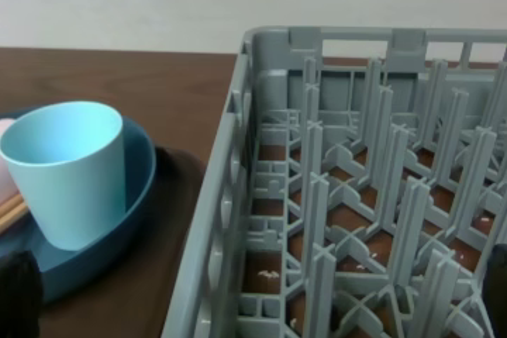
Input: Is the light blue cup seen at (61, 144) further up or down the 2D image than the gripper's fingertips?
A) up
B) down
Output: A) up
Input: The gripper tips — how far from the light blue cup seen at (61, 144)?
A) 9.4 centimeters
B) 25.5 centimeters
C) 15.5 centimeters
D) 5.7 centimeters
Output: B) 25.5 centimeters
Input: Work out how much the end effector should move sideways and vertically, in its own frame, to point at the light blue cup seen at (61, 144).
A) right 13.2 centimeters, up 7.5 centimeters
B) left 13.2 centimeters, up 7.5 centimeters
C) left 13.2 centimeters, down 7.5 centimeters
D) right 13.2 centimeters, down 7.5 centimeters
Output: C) left 13.2 centimeters, down 7.5 centimeters
